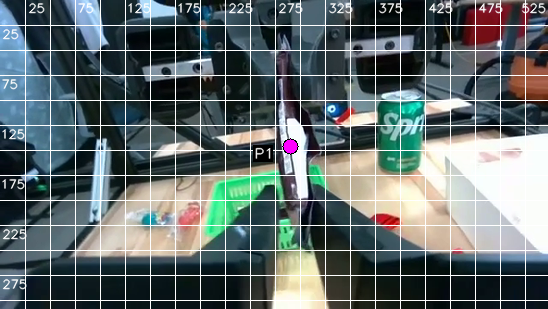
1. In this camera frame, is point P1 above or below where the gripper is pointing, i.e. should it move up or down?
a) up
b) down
a)
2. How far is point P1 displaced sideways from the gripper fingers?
Left 0.4 centimetres
